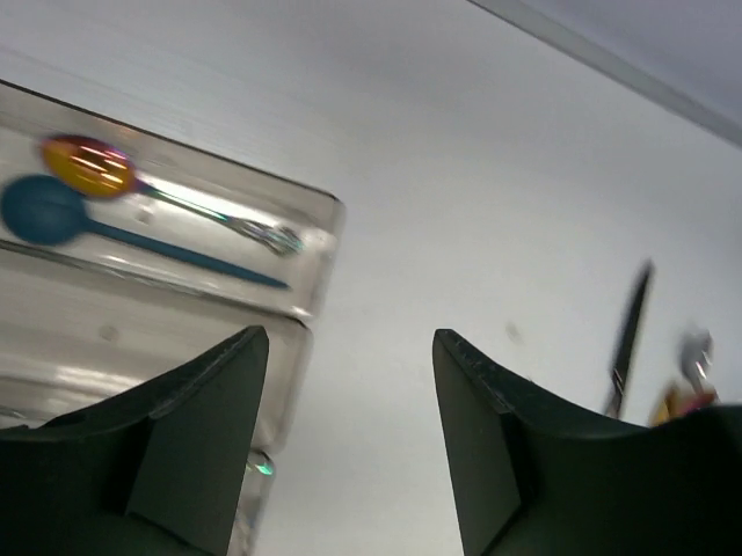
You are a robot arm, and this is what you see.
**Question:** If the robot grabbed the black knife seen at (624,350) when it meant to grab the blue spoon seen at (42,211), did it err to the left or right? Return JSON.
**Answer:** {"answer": "right"}

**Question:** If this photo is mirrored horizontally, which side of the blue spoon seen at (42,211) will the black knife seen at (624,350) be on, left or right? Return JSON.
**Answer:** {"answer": "left"}

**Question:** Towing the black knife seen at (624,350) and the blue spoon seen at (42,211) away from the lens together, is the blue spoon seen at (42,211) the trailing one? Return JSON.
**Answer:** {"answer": "yes"}

